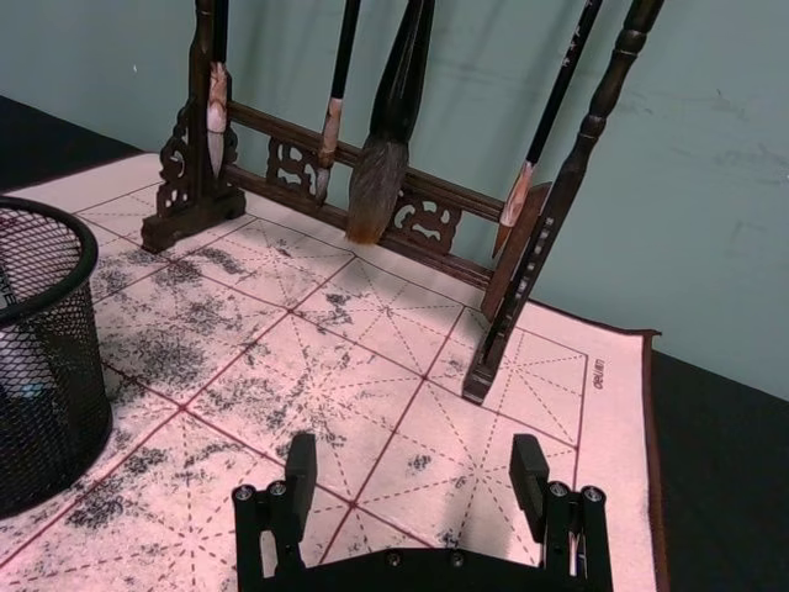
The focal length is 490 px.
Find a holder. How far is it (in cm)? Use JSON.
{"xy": [43, 370], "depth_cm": 17.2}
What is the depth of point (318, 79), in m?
0.409
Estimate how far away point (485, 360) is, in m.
0.298
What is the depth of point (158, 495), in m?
0.210
